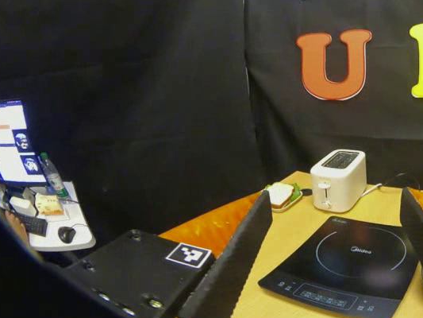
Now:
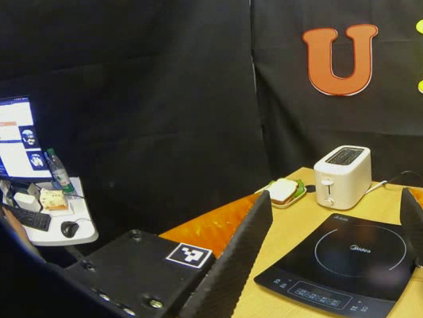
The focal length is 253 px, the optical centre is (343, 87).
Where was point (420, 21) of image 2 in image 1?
[413, 27]
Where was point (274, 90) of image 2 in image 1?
[268, 94]
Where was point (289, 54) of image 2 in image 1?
[283, 58]
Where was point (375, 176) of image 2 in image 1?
[370, 179]
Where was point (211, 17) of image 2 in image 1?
[205, 20]
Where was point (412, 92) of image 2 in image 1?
[405, 97]
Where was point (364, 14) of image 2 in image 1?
[358, 19]
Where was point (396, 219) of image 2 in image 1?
[395, 220]
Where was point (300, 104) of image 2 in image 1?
[294, 108]
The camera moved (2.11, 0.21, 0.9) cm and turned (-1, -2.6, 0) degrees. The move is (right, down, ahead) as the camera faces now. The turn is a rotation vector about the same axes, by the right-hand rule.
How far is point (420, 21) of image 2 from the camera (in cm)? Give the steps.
In image 1: (413, 27)
Lens distortion: too large to triangulate
Estimated depth ≈ 83.0 cm
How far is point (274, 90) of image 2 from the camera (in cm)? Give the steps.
In image 1: (268, 94)
Lens distortion: small
With the camera's turn undone = (268, 94) rotated by (1, 2.6, 0) degrees = (280, 90)
Disparity in x = 280 - 274 = 6 px, too small to triangulate
Estimated depth ≈ 108.4 cm
